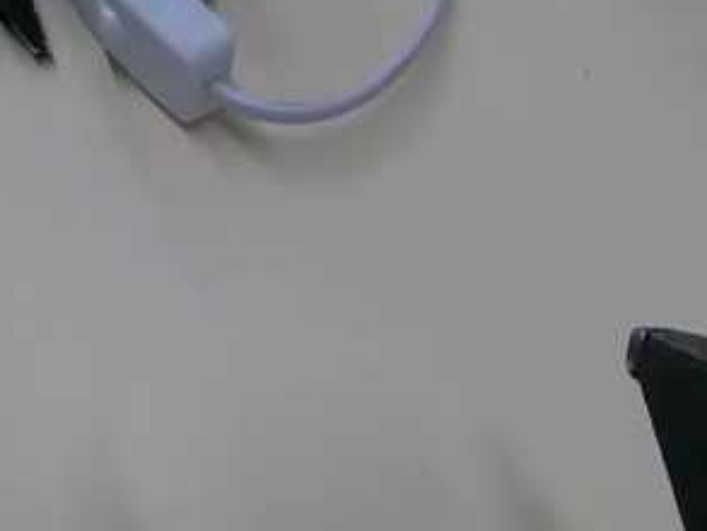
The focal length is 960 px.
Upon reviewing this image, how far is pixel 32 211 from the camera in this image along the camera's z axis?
0.20 meters

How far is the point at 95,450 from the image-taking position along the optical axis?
7.29 inches

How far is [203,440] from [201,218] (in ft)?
0.16

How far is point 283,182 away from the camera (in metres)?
0.22

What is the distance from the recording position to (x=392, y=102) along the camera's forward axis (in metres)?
0.23

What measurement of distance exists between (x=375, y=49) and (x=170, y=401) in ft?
0.33

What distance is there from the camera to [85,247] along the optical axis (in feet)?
0.66

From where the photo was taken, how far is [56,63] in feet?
0.71

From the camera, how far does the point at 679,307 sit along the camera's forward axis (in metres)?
0.22

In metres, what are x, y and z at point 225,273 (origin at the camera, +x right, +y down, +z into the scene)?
(-0.028, 0.002, 0.205)

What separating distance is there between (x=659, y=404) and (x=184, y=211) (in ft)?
0.42

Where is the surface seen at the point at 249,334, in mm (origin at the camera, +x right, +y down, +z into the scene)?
(-22, 15, 201)

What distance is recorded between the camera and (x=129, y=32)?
206 millimetres

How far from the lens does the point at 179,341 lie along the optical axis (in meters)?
0.20

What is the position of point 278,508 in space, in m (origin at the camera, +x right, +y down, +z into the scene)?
(-0.015, 0.048, 0.189)

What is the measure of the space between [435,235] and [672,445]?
0.12 metres
